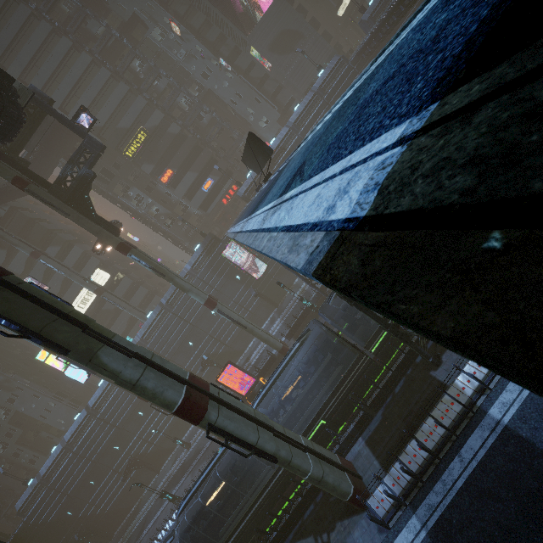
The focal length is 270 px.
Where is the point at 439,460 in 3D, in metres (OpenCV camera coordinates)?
(7.03, 7.88, 11.34)

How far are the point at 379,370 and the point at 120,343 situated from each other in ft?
47.2

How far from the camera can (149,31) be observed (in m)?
43.3

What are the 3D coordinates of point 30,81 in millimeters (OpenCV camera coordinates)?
(-34923, -27558, 39281)

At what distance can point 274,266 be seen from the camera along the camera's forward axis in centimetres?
3928

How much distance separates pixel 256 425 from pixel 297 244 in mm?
12237

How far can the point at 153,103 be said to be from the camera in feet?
141

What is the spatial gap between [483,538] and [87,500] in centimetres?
5134

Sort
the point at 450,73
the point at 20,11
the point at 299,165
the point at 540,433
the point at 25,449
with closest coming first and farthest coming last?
1. the point at 450,73
2. the point at 299,165
3. the point at 540,433
4. the point at 20,11
5. the point at 25,449

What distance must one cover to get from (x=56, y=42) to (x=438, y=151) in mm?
59333

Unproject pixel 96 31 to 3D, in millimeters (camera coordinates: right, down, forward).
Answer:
(-27143, -37133, 42062)

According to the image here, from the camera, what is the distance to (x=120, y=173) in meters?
45.3

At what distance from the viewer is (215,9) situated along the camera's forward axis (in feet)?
142

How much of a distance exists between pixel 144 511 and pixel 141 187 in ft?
156

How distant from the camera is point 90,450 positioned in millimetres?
38375

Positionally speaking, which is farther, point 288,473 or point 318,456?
point 288,473

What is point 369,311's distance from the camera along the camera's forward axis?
12.7m

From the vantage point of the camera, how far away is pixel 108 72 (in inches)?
1596

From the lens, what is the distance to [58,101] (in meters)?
39.9

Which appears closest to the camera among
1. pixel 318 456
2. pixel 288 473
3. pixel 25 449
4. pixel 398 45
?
pixel 398 45

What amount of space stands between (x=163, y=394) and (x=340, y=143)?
10.5 metres

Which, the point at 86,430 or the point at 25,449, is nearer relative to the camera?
the point at 86,430

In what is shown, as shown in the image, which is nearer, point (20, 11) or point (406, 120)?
point (406, 120)
